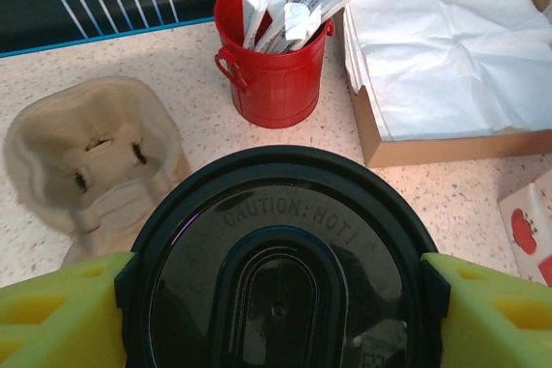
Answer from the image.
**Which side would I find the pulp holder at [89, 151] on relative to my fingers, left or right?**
left

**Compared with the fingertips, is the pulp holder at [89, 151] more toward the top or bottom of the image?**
Top

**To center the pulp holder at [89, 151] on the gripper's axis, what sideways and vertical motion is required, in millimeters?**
151 left, then 73 down

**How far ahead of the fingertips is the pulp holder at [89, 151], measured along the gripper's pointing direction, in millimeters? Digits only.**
190

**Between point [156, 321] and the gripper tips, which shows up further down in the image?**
Point [156, 321]

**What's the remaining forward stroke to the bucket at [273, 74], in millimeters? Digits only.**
218

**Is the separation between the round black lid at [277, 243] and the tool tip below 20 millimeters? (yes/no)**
Yes

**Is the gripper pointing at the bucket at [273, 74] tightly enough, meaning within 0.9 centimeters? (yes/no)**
No

